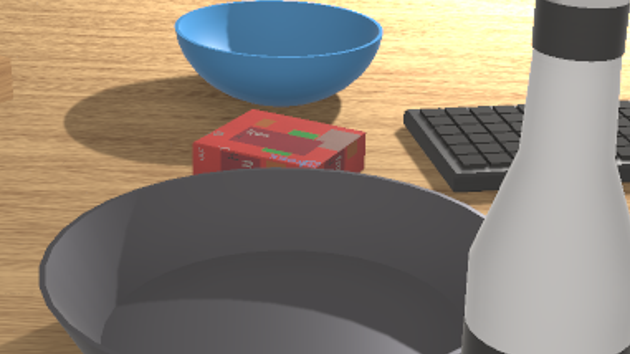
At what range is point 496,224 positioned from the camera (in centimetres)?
41.3

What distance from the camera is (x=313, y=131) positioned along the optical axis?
0.849 m

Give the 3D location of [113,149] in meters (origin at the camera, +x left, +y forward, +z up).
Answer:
(0.138, 0.887, 0.019)

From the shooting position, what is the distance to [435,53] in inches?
44.04

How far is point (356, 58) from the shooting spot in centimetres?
94.4

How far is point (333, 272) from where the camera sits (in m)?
0.711

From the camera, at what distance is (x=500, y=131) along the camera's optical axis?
890mm

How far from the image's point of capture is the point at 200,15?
1029mm

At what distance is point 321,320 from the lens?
660 mm

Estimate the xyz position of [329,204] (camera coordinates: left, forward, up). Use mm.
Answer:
(-9, 738, -16)

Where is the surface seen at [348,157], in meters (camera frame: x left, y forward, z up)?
(-0.022, 0.834, 0.013)

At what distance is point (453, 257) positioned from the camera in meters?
0.691
